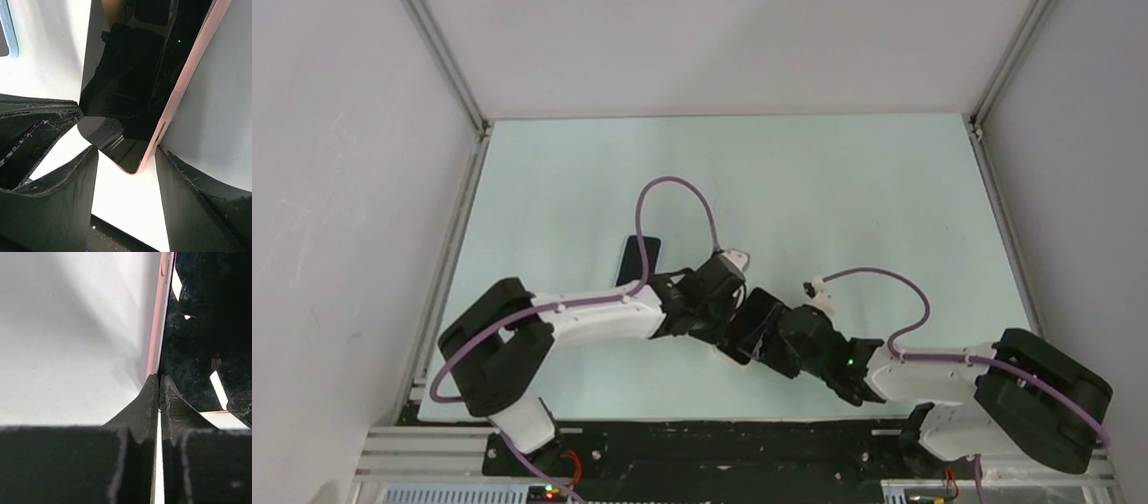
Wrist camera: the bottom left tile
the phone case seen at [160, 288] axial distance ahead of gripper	1.4in
